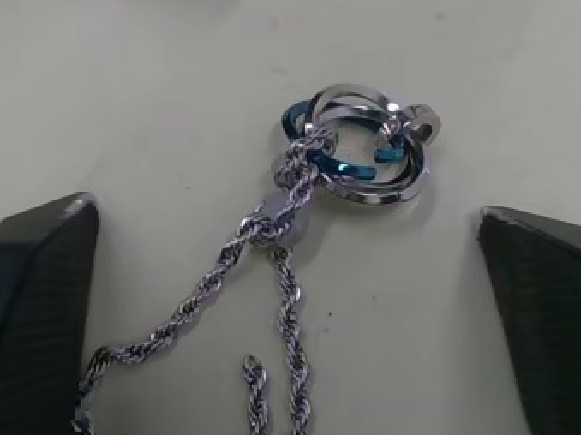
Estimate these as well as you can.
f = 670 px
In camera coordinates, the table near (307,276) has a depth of 9.9 centimeters.
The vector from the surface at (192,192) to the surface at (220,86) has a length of 2.1 centimeters.
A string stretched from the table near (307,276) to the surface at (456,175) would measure 3.0 centimeters.
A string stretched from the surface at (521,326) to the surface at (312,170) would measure 3.7 centimeters.
